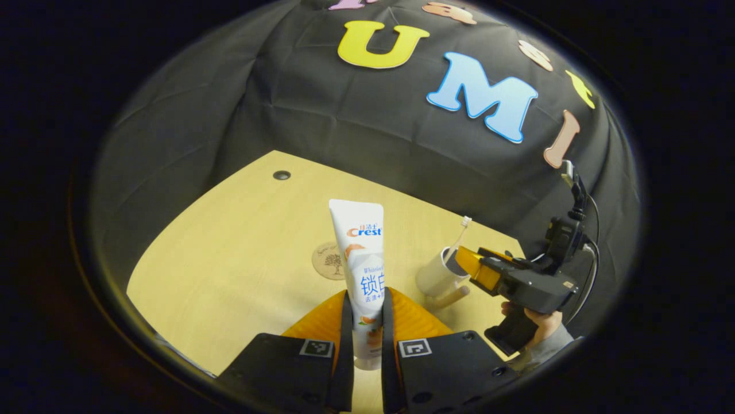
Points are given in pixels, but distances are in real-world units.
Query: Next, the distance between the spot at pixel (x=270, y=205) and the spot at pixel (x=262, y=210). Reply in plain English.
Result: The distance separating the spot at pixel (x=270, y=205) and the spot at pixel (x=262, y=210) is roughly 1.2 inches.
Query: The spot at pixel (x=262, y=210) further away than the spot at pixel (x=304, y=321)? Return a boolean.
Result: True
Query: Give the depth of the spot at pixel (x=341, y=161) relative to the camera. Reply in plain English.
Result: The spot at pixel (x=341, y=161) lies at roughly 30.3 inches from the camera.
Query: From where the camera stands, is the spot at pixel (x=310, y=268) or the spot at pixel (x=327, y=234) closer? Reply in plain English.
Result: Between the spot at pixel (x=310, y=268) and the spot at pixel (x=327, y=234), the one more in the foreground is the spot at pixel (x=310, y=268).
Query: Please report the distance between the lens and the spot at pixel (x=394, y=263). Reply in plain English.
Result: From the lens, the spot at pixel (x=394, y=263) is about 16.0 inches away.
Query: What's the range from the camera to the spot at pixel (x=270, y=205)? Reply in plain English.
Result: Seen from the camera, the spot at pixel (x=270, y=205) lies at a depth of 17.4 inches.
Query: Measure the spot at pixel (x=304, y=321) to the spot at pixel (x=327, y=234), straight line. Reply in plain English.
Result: The real-world distance between the spot at pixel (x=304, y=321) and the spot at pixel (x=327, y=234) is approximately 13.7 inches.
